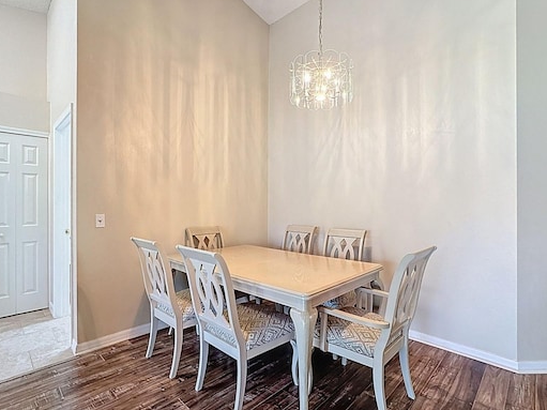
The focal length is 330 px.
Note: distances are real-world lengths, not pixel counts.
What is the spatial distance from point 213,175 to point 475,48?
262cm

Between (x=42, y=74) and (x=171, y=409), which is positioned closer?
(x=171, y=409)

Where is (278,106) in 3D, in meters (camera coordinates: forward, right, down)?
(4.08, 0.06, -1.23)

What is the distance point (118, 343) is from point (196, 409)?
4.17ft

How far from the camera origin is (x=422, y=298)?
294 cm

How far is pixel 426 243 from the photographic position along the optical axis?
2.88 meters

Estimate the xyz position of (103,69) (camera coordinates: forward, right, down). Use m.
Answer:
(2.75, -1.46, -1.16)

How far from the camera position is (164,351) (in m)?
2.71

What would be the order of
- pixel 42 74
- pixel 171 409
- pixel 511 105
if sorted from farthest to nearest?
pixel 42 74, pixel 511 105, pixel 171 409

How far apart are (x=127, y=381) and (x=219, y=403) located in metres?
0.72

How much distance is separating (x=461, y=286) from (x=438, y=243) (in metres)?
0.38

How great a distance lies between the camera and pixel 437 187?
2.81 m

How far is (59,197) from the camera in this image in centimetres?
354

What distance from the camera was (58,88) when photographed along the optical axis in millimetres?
3305

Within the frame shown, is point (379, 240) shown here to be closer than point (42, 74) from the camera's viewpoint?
Yes

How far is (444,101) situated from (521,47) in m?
0.58

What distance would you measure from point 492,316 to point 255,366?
188 centimetres

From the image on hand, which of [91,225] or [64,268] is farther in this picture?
[64,268]

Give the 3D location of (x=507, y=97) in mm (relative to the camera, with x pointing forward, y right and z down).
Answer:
(2460, 1742, -797)

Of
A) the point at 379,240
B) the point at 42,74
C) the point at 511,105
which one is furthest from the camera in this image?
the point at 42,74

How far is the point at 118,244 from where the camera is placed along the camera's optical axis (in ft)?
9.41

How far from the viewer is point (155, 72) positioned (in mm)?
3079

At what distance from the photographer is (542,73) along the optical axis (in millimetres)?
2410
